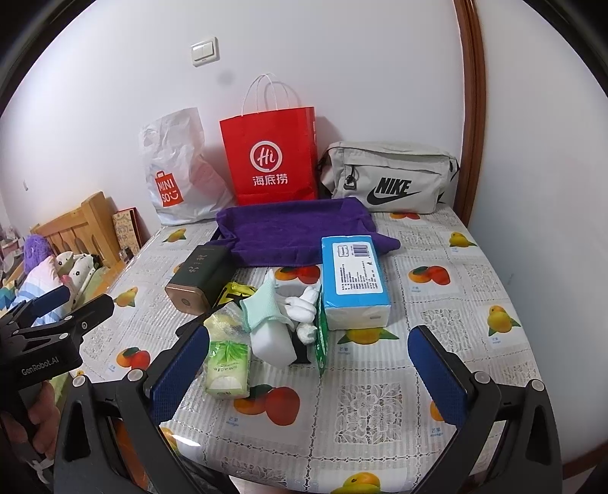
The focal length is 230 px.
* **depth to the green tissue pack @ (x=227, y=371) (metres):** 0.258
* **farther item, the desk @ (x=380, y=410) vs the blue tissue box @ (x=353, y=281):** blue tissue box
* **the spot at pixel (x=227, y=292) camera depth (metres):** 0.382
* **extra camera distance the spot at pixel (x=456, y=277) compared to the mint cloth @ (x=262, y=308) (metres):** 0.099
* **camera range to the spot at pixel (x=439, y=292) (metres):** 0.361
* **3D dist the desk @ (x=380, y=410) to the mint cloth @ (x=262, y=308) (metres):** 0.192
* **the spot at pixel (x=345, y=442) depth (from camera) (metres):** 0.199
